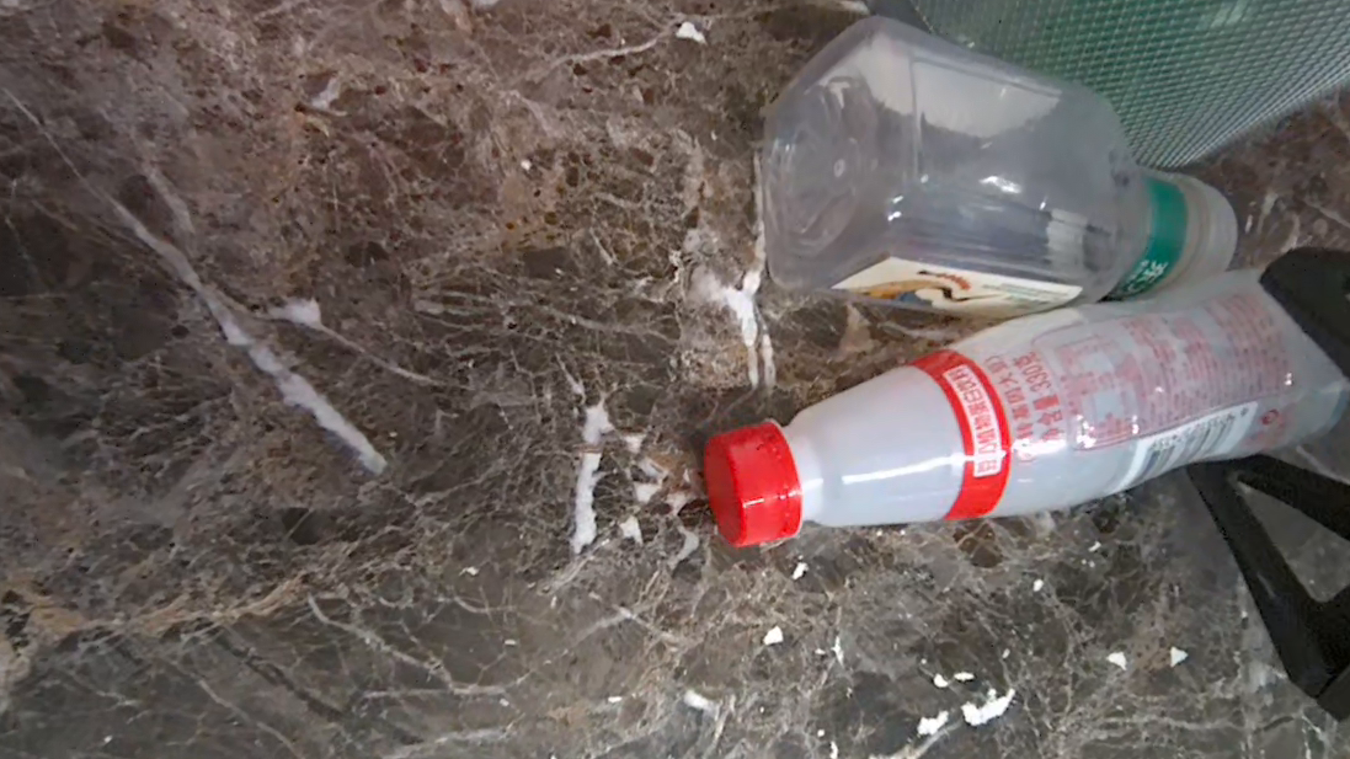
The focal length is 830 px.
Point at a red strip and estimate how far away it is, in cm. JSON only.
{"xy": [986, 444], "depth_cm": 22.3}
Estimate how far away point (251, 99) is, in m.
0.212
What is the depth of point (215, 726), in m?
0.192
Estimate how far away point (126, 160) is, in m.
0.200
